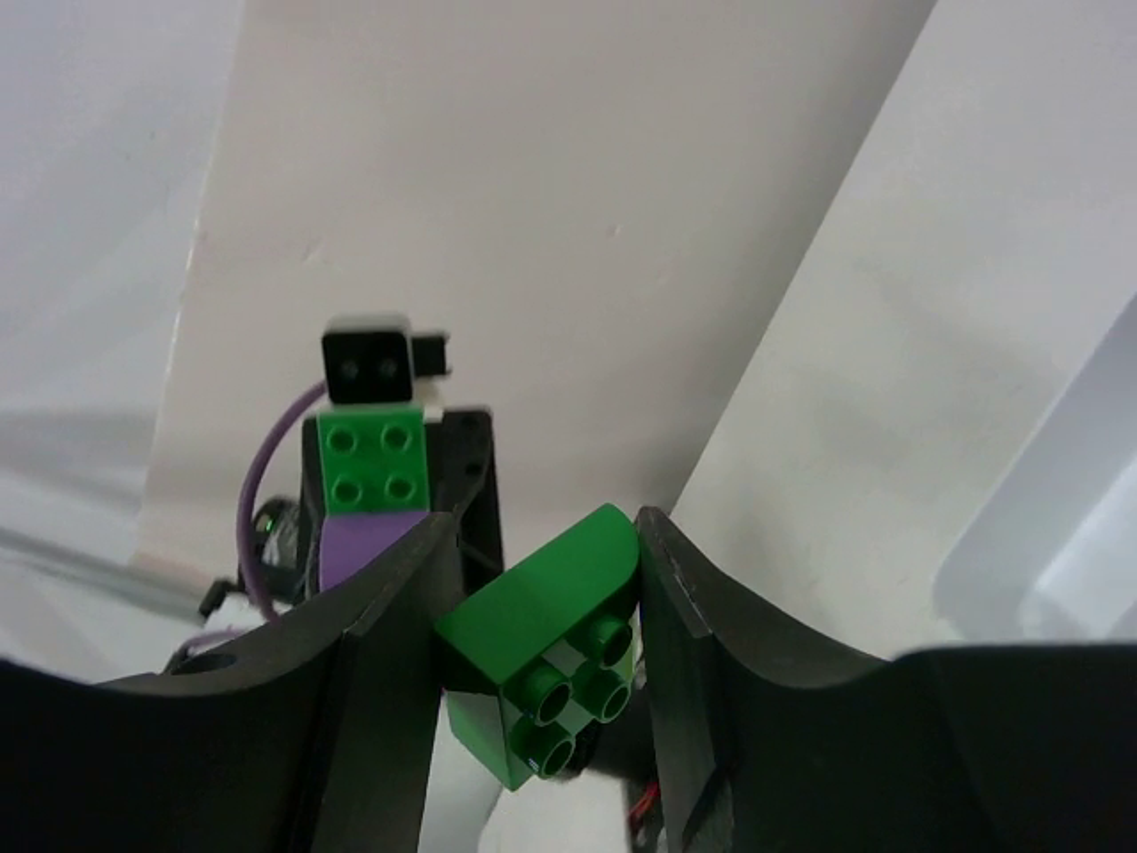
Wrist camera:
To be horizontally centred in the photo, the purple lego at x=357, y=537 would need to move right.
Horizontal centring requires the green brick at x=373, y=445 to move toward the right.
